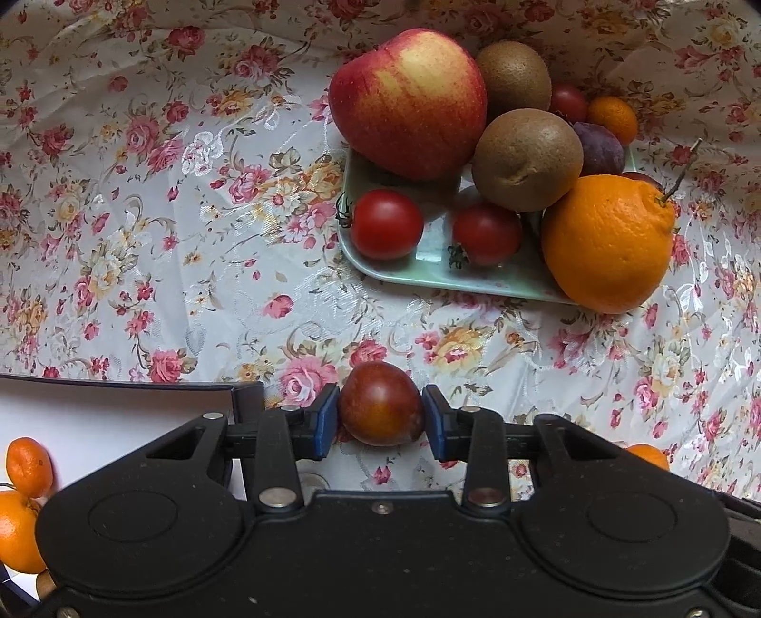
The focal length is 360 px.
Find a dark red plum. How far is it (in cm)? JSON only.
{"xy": [380, 406], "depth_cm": 12.9}
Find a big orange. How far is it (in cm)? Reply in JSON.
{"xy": [609, 241], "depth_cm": 12.2}
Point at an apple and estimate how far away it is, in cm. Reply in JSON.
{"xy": [409, 99], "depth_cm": 11.8}
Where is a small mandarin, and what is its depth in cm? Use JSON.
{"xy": [613, 119], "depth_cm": 16.2}
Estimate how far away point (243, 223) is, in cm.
17.9
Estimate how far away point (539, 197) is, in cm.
13.0
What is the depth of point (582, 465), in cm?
6.4
